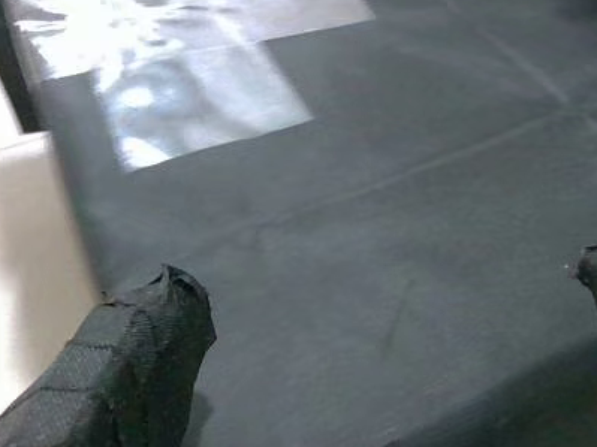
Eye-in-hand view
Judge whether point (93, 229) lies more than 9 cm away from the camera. yes
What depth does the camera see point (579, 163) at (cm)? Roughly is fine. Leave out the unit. 20
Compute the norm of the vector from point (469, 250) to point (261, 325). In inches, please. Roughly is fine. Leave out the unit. 3
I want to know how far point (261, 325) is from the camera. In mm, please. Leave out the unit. 162
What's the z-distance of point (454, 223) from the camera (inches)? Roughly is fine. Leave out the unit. 7
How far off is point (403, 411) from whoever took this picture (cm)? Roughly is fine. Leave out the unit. 15
